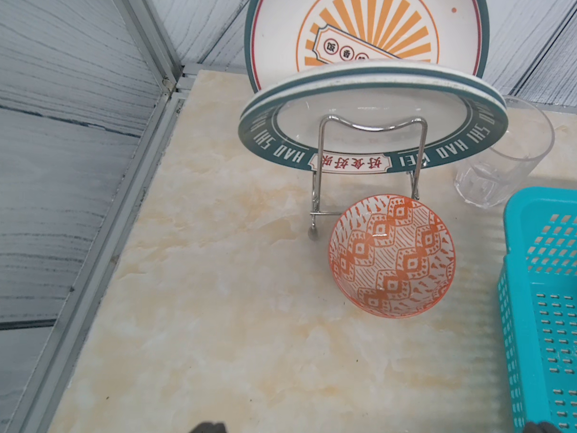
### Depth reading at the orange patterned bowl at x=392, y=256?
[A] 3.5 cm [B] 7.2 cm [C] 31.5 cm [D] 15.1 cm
[C]

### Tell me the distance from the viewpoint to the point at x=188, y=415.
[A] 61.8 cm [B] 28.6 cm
[B]

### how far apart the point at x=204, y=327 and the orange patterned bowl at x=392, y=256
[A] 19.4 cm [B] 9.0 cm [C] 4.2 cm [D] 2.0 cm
[A]

